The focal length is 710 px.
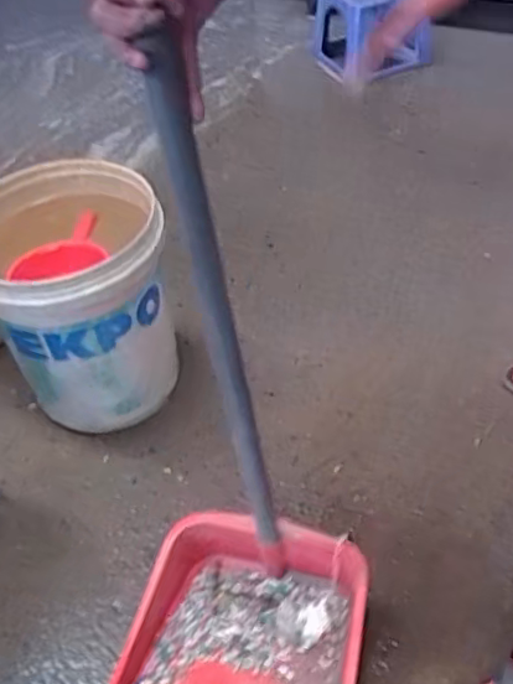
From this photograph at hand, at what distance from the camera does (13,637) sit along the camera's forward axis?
0.957m

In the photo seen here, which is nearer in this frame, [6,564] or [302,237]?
[6,564]

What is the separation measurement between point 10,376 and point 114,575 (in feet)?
1.700

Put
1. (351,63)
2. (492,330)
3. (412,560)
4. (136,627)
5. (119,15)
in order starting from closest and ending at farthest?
(119,15), (136,627), (412,560), (492,330), (351,63)

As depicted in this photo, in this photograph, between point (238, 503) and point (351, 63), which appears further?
point (351, 63)

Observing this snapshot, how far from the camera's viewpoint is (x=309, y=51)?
7.468ft

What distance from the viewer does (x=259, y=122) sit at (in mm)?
2050

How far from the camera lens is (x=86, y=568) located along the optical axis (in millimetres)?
1027

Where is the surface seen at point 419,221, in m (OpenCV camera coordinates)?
(0.353, -0.260, 1.570)

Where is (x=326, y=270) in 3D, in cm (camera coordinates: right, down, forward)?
(14.3, -14.4, 147.0)

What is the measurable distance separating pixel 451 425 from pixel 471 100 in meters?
1.032

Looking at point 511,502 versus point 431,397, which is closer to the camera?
point 511,502

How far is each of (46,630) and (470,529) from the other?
2.047 feet

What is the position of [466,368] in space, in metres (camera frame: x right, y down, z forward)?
(0.369, 0.048, 1.256)

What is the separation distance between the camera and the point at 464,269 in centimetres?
144.6

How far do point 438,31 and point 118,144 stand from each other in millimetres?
919

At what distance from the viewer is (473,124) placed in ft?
5.817

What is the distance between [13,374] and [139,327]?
0.403 m

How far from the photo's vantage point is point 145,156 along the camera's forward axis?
190.2 centimetres

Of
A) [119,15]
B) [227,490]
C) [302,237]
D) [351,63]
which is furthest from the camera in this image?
[351,63]

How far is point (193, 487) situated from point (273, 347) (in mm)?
335

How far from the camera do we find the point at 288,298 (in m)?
1.423

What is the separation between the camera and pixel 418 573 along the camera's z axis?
0.988 meters
